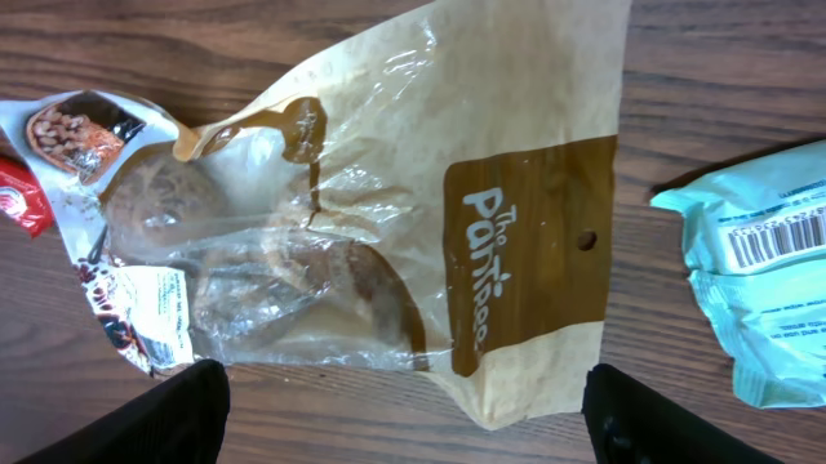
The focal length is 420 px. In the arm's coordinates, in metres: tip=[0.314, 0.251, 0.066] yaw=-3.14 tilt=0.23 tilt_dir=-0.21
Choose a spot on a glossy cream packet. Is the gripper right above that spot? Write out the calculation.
Glossy cream packet: pixel (363, 227)
Spot straight below the gripper: (440, 289)
Error right in the image ~ -0.026 m
Error up in the image ~ 0.017 m
Image right, in the arm's axes = (cos(yaw), sin(yaw)) = (cos(-3.14), sin(-3.14)) = (-1.000, -0.002)
Image up, in the arm's axes = (-sin(yaw), cos(yaw)) = (0.002, -1.000)
Move = error right * image right + error up * image up = -0.026 * (-1.000, -0.002) + 0.017 * (0.002, -1.000) = (0.026, -0.017) m
New position = tip + move = (0.314, 0.251) + (0.026, -0.017) = (0.340, 0.234) m
Distance to move = sqrt(0.026**2 + (-0.017)**2) = 0.031 m
Lined up (within 0.02 m)? 0.031 >= 0.02, so no
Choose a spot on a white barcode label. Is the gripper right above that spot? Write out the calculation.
White barcode label: pixel (767, 240)
Spot straight below the gripper: (440, 289)
Error right in the image ~ 0.089 m
Error up in the image ~ 0.023 m
Image right, in the arm's axes = (cos(yaw), sin(yaw)) = (cos(-3.14), sin(-3.14)) = (-1.000, -0.002)
Image up, in the arm's axes = (-sin(yaw), cos(yaw)) = (0.002, -1.000)
Move = error right * image right + error up * image up = 0.089 * (-1.000, -0.002) + 0.023 * (0.002, -1.000) = (-0.089, -0.023) m
New position = tip + move = (0.314, 0.251) + (-0.089, -0.023) = (0.225, 0.228) m
Distance to move = sqrt((-0.089)**2 + (-0.023)**2) = 0.092 m
Lined up (within 0.02 m)? 0.092 >= 0.02, so no
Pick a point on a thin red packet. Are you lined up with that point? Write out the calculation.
Thin red packet: pixel (23, 204)
Spot straight below the gripper: (440, 289)
Error right in the image ~ -0.200 m
Error up in the image ~ 0.005 m
Image right, in the arm's axes = (cos(yaw), sin(yaw)) = (cos(-3.14), sin(-3.14)) = (-1.000, -0.002)
Image up, in the arm's axes = (-sin(yaw), cos(yaw)) = (0.002, -1.000)
Move = error right * image right + error up * image up = -0.200 * (-1.000, -0.002) + 0.005 * (0.002, -1.000) = (0.200, -0.005) m
New position = tip + move = (0.314, 0.251) + (0.200, -0.005) = (0.514, 0.246) m
Distance to move = sqrt(0.200**2 + (-0.005)**2) = 0.200 m
Lined up (within 0.02 m)? 0.200 >= 0.02, so no
